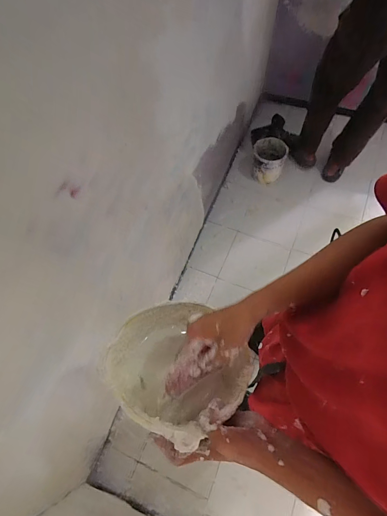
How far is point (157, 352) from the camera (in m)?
0.358
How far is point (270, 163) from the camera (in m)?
1.569
